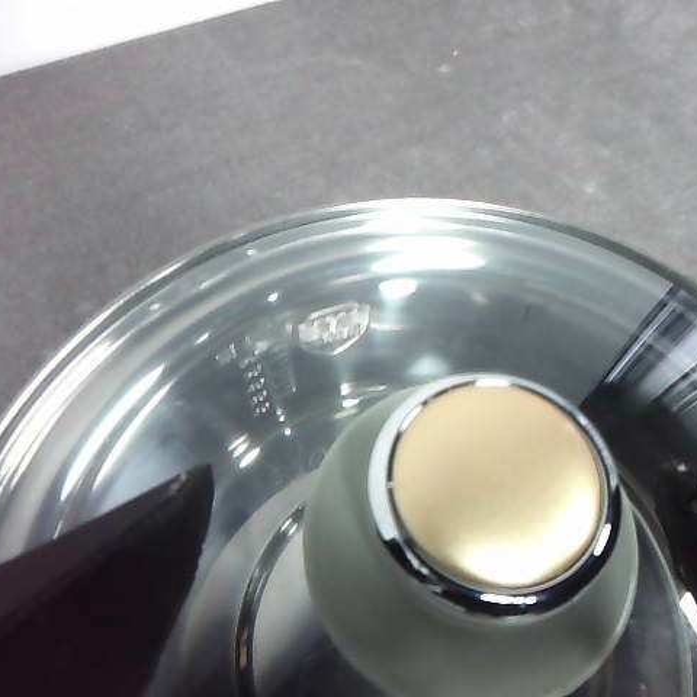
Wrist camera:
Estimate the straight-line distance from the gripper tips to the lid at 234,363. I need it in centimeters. 10.4
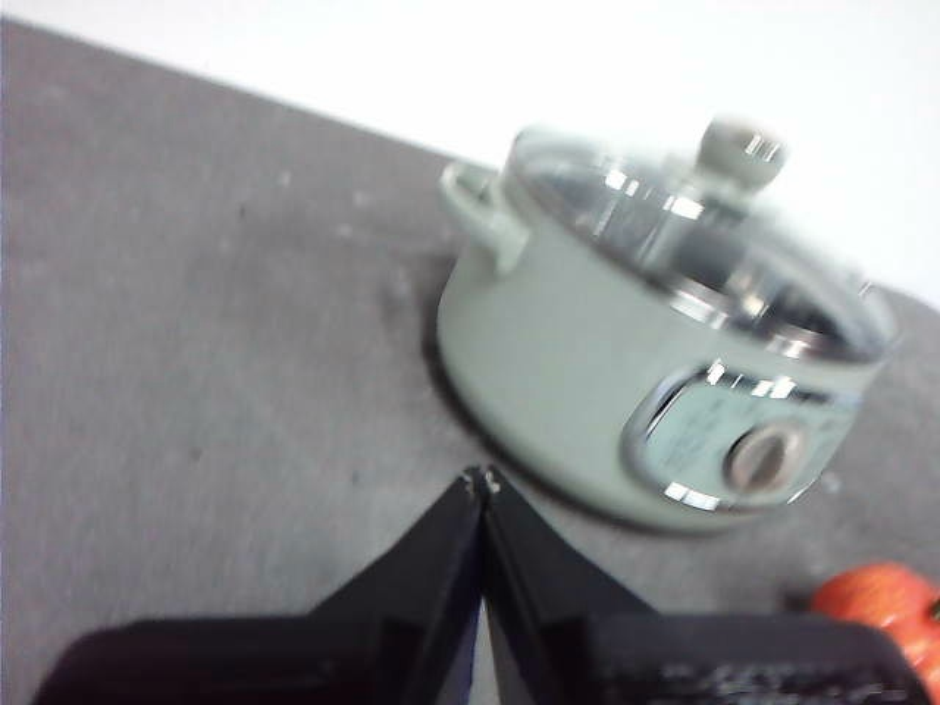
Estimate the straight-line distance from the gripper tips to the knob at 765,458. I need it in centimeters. 22.3
